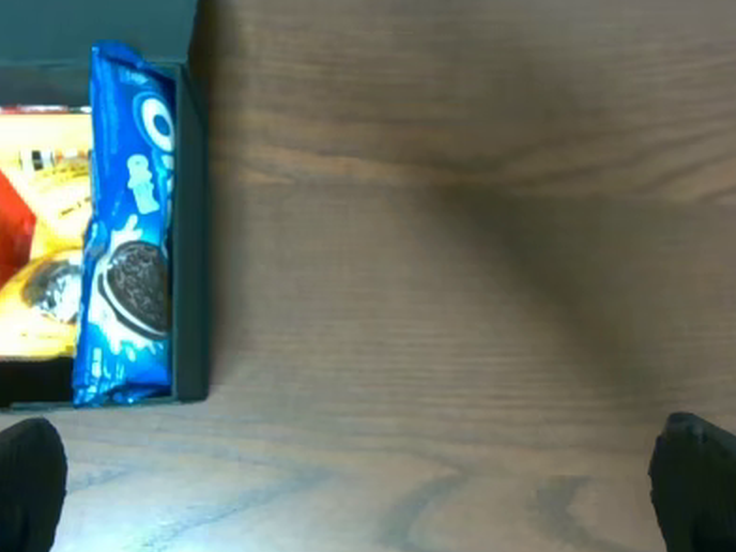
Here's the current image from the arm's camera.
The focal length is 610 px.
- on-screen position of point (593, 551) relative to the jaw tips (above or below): Below.
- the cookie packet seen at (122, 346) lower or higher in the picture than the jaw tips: Higher.
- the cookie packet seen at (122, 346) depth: 27.3 cm.
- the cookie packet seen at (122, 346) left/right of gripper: Left.
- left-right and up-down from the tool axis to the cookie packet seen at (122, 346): 10.4 cm left, 8.6 cm down.
